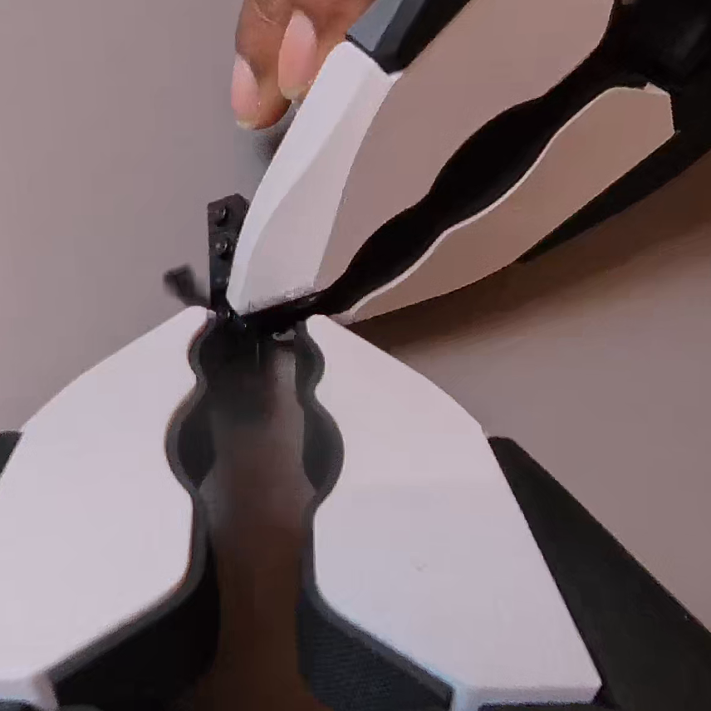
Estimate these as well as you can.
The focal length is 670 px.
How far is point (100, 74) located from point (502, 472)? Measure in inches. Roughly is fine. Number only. 5
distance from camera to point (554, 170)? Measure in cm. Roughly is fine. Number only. 14
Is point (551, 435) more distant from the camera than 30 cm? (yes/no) no
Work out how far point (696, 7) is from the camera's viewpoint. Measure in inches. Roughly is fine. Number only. 5
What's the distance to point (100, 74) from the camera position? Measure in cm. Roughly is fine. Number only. 16
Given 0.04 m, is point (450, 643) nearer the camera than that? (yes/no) no
